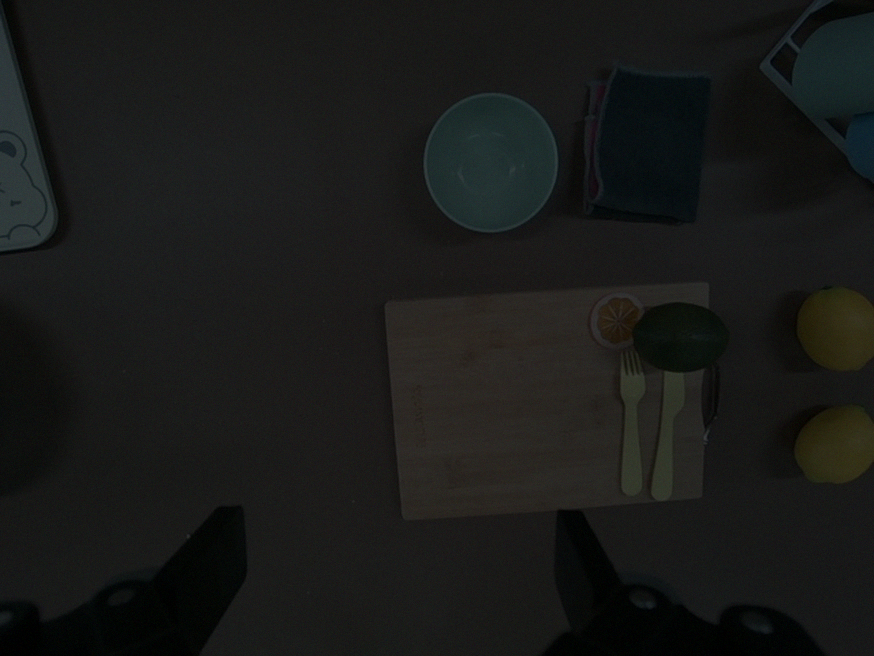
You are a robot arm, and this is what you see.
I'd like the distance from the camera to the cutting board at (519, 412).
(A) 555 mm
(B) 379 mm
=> (A) 555 mm
